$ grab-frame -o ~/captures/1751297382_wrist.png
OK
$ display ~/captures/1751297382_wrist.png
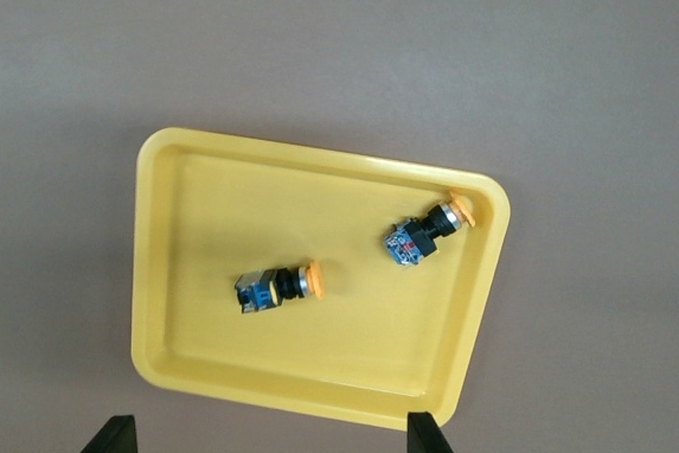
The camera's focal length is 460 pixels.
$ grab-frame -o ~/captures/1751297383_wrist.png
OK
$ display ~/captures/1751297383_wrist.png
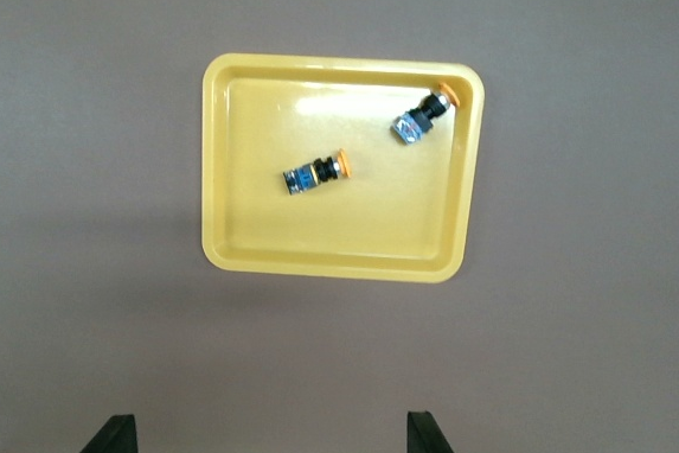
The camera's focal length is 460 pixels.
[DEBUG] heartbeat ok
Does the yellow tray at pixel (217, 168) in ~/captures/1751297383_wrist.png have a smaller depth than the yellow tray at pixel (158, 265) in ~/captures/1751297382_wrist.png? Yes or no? no
